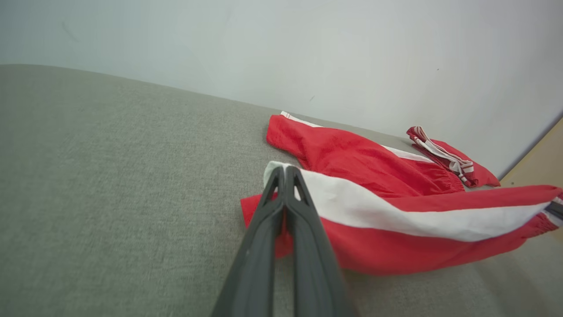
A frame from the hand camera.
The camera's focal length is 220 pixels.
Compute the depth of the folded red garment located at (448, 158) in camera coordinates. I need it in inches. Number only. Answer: 17.3
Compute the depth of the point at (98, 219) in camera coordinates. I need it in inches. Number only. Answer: 5.7
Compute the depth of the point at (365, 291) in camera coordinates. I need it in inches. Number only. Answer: 6.7
